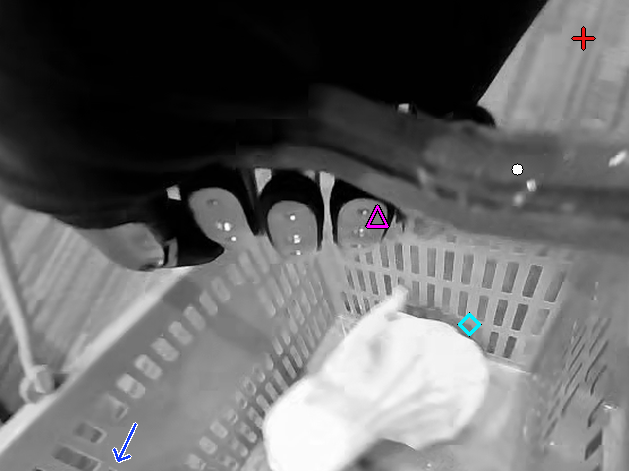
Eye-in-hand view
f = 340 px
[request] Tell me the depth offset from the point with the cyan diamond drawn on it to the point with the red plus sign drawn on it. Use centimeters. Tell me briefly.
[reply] Roughly 50.6 cm farther from the camera.
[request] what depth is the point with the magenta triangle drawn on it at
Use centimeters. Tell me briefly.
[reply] Estimated at 8.4 cm.
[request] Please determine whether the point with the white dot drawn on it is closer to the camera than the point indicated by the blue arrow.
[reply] yep
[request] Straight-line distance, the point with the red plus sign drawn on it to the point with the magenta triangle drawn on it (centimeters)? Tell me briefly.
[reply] Roughly 100.3 cm in a straight line.
